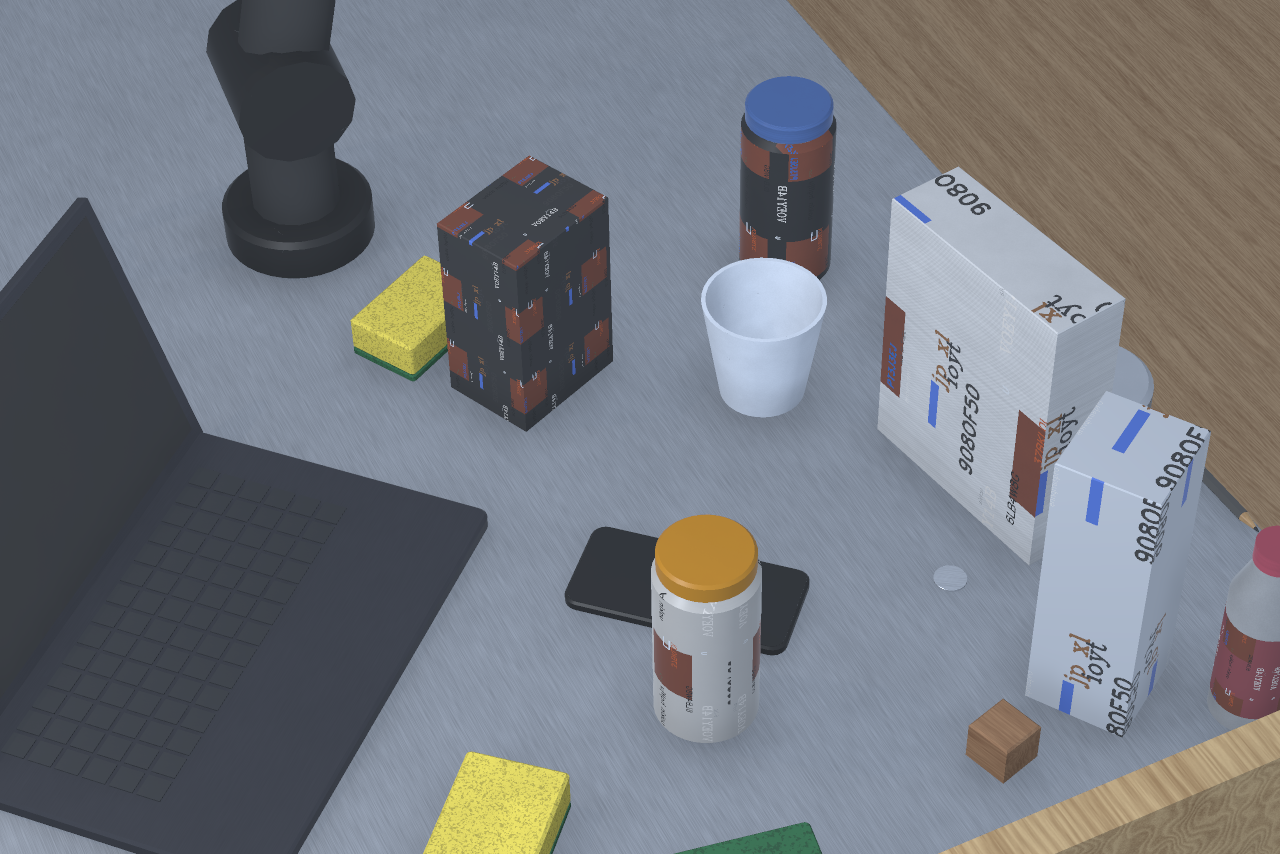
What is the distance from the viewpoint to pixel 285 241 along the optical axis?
2011mm

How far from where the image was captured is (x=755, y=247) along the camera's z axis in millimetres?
1991

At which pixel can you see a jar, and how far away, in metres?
[706,628], 1.634 metres

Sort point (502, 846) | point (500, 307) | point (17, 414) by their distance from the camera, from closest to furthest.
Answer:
point (502, 846)
point (17, 414)
point (500, 307)

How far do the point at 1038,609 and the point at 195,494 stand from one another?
57.5 cm

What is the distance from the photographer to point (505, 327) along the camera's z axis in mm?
1857

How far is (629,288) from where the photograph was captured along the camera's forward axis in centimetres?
202.1

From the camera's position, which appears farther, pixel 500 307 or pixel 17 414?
pixel 500 307

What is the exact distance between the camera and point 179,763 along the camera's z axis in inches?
66.76

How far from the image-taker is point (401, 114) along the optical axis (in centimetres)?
217.1

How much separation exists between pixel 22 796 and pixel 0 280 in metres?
0.50

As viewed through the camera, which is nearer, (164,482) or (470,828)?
(470,828)

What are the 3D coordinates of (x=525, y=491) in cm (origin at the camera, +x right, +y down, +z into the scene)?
(-7.8, 4.4, 187.5)

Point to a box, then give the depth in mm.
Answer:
(1115,561), 1617 mm

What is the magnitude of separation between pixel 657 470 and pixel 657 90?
42.3cm

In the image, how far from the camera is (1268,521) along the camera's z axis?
8.901 feet

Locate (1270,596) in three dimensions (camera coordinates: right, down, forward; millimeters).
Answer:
(374, 101, 1637)

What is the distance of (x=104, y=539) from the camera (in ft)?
5.95

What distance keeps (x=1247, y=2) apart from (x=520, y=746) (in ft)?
6.34
